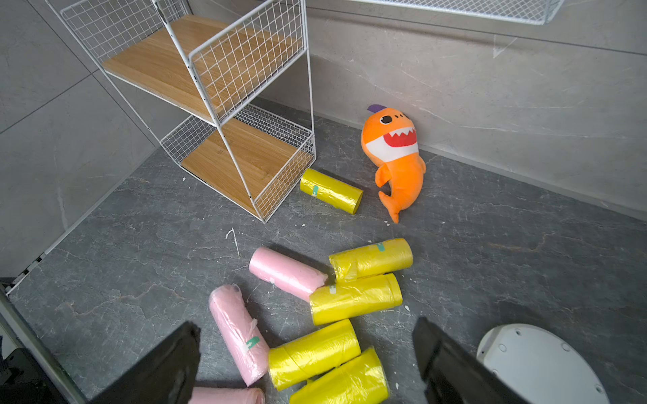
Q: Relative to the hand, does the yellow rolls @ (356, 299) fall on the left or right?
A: Right.
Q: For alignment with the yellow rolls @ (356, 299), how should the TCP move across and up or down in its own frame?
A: Right by 0.066m, then down by 0.195m.
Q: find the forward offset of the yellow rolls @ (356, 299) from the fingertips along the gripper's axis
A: ~0.190m.
